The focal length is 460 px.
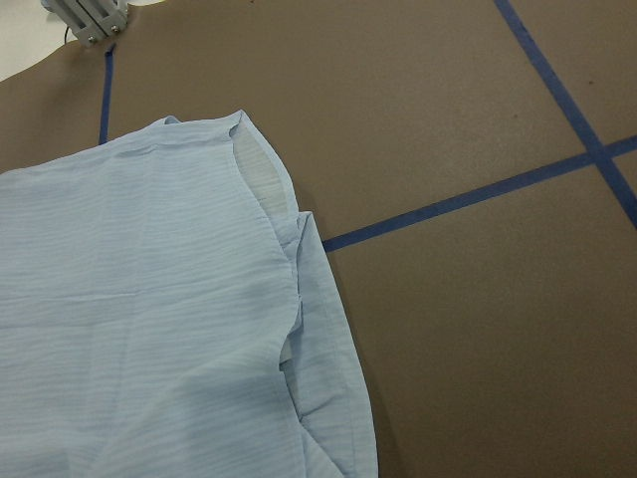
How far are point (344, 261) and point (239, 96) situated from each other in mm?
213

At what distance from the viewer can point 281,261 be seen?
0.336m

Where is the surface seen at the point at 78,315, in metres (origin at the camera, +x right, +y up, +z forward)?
(-0.200, -0.064, 0.380)

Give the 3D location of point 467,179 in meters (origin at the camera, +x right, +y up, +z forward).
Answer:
(0.102, 0.040, 0.319)

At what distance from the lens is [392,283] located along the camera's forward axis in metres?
0.302

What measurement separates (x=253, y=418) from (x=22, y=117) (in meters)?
0.487

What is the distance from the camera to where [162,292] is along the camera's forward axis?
362mm

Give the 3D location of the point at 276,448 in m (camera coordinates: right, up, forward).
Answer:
(-0.026, -0.127, 0.278)

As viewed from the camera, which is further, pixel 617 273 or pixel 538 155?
pixel 538 155

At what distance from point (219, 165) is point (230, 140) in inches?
1.07

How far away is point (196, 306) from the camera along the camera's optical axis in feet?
1.129

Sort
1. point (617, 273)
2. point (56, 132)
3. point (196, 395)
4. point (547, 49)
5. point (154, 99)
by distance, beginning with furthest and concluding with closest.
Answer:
point (56, 132) > point (154, 99) > point (547, 49) > point (196, 395) > point (617, 273)

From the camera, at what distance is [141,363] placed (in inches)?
13.26

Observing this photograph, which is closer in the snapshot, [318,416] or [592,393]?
[592,393]

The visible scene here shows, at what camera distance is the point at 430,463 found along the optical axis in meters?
0.249

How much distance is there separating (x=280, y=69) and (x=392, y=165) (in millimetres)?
168

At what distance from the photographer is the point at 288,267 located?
0.332 meters

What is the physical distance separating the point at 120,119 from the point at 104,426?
31.0 cm

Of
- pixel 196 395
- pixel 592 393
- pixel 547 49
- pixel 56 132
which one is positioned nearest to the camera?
pixel 592 393

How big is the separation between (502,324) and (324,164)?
17.9 centimetres

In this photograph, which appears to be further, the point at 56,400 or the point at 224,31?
the point at 224,31

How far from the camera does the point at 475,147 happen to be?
1.078 ft

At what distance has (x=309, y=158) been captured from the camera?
0.375 meters
